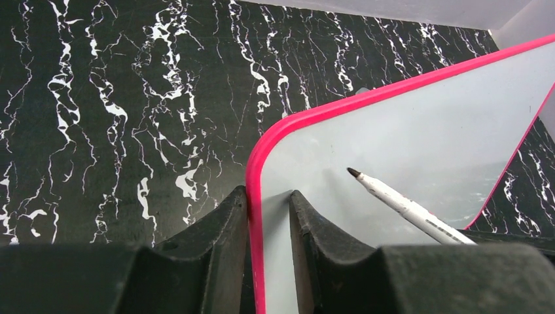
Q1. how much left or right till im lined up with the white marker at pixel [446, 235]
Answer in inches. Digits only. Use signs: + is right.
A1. 3.5

